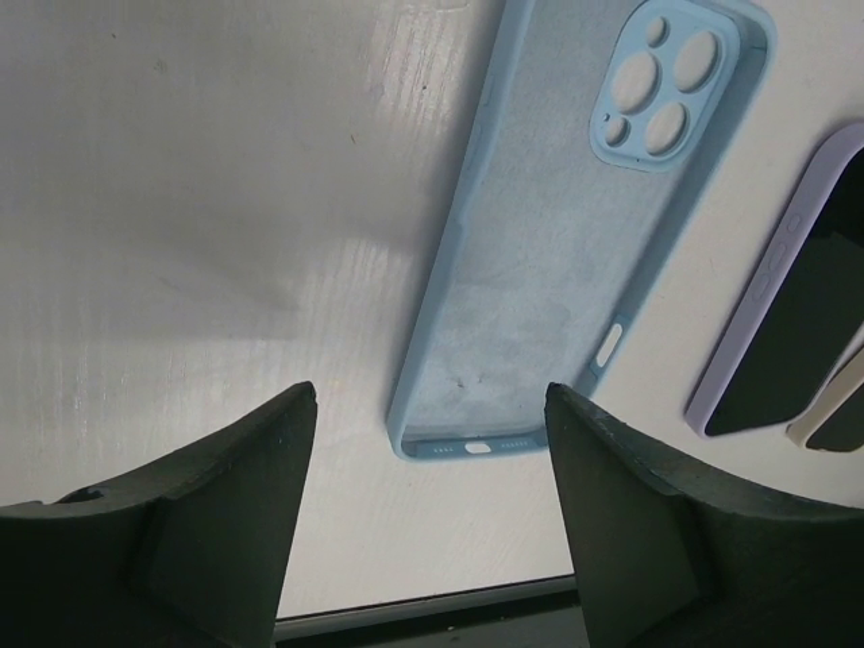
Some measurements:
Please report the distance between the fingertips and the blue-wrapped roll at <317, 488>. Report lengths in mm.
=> not in view
